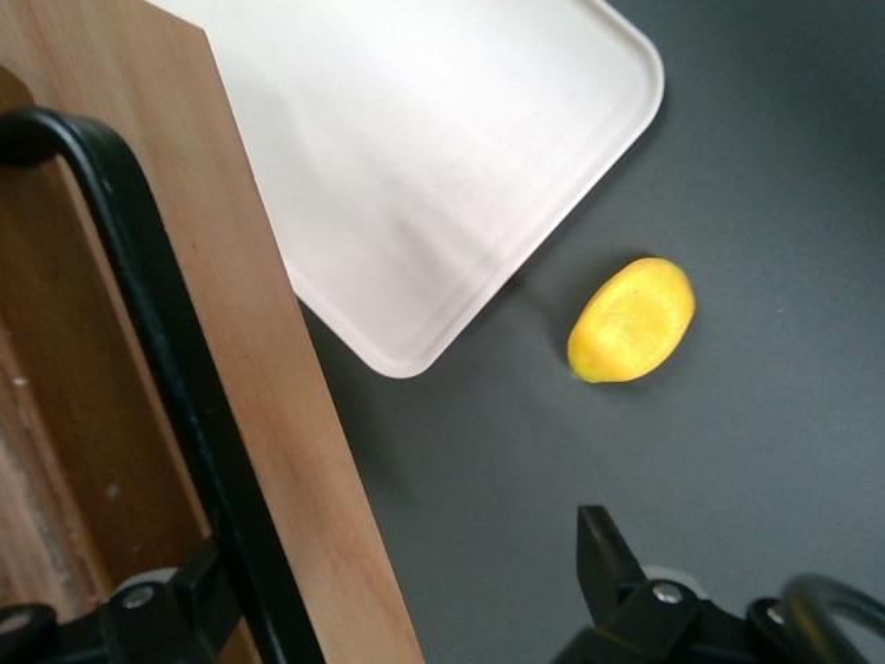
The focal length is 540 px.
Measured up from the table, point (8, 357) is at 0.27 m.
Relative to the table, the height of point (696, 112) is 0.00 m.
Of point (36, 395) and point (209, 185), point (209, 185) is lower.
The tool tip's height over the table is 0.22 m.
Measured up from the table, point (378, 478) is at 0.00 m.
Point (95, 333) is 0.25 m above the table.
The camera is 0.35 m above the table.
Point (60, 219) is 0.25 m above the table.
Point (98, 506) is 0.27 m above the table.
